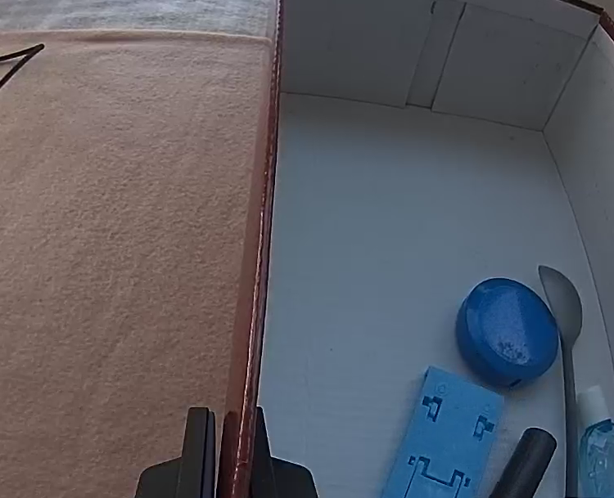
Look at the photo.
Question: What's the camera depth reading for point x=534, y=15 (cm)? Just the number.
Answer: 24.2

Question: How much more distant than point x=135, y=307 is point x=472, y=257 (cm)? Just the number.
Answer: 3.9

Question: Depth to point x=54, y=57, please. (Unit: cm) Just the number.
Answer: 30.1

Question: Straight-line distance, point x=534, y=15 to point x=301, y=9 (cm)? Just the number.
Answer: 13.1

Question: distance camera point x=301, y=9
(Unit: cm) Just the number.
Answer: 24.8

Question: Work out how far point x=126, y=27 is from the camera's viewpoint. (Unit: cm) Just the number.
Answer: 32.9

